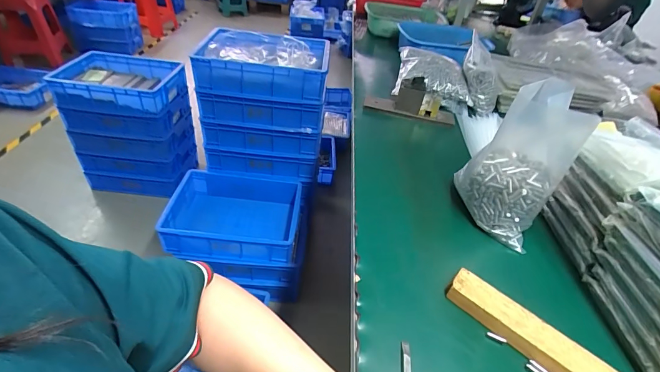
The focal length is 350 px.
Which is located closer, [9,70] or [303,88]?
[303,88]

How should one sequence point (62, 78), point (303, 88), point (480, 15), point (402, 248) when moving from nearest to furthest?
point (402, 248), point (303, 88), point (62, 78), point (480, 15)

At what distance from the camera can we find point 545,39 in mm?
1162

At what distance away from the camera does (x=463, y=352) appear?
0.397 meters

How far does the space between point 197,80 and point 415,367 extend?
100.4cm

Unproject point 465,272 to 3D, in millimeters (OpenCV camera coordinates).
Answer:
(172, 109, 448)

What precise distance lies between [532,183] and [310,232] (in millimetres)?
1106

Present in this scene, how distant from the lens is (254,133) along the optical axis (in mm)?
1180

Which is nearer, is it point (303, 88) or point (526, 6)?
point (303, 88)

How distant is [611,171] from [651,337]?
0.629 ft

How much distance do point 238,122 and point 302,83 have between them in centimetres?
25.3

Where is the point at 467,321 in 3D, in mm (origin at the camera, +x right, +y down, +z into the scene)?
(165, 163, 425)

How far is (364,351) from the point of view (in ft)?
1.227

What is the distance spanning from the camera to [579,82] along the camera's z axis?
0.869m

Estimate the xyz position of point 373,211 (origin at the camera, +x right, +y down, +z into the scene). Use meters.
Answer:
(0.072, 0.042, 0.576)

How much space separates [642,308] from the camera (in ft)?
1.310

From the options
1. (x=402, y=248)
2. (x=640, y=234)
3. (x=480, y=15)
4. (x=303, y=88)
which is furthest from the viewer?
(x=480, y=15)

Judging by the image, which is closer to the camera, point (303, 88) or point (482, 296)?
point (482, 296)

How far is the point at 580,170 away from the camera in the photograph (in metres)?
0.500

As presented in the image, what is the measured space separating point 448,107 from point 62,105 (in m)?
1.331

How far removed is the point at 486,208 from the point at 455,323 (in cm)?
18.5

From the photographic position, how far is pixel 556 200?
0.547m

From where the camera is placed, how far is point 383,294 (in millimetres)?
434
